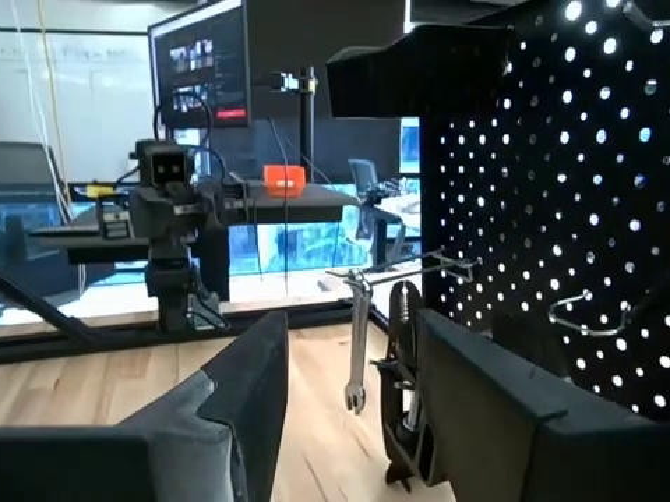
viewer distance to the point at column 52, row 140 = 2466 mm
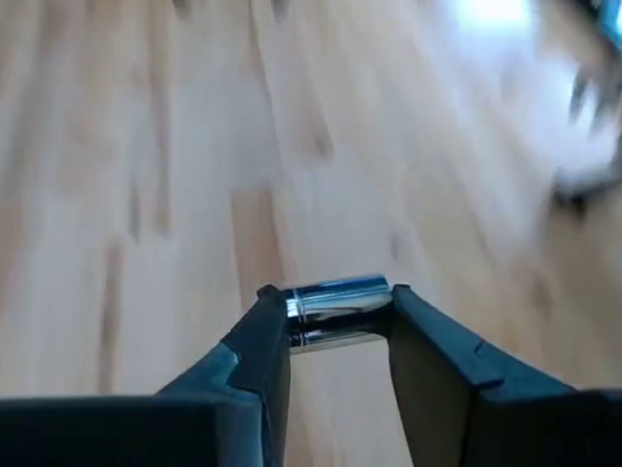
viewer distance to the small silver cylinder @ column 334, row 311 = 100 mm
